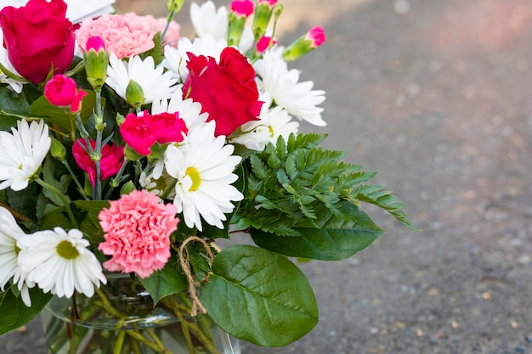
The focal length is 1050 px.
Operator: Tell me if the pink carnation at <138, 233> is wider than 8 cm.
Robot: No.
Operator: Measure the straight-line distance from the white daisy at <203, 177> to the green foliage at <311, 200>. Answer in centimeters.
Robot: ~8.8 cm
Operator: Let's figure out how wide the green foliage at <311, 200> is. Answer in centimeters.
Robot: Looks like 9.0 cm.
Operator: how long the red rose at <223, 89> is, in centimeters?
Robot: My estimate is 6.1 cm.
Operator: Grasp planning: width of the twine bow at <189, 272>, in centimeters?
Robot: I'd say 2.3 cm.
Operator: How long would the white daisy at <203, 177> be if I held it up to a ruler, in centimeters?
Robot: I'd say 6.5 cm.
